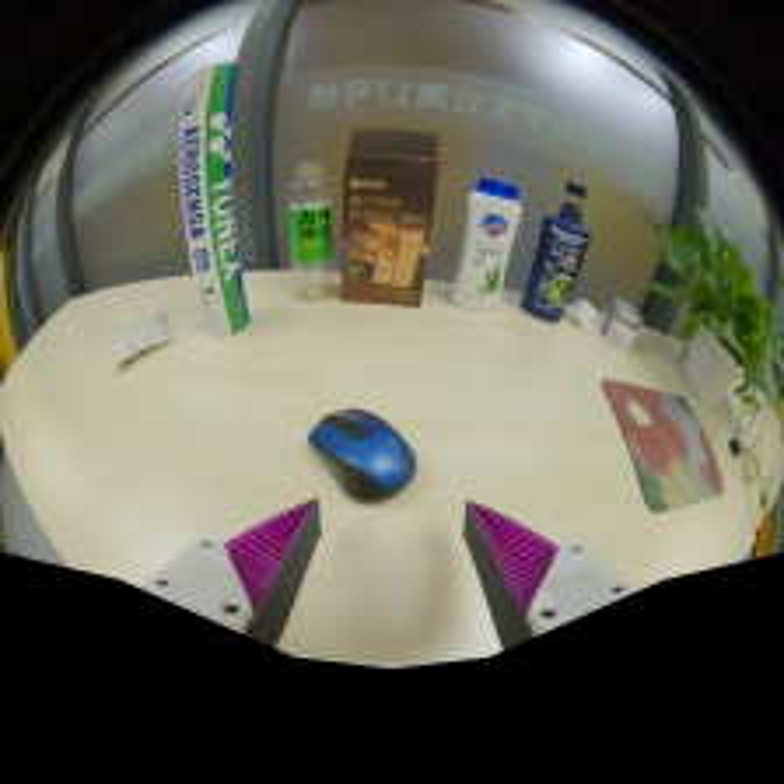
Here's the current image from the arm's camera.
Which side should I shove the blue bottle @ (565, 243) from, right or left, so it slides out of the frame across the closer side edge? Left
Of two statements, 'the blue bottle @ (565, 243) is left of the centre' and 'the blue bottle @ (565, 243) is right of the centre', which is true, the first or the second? The second
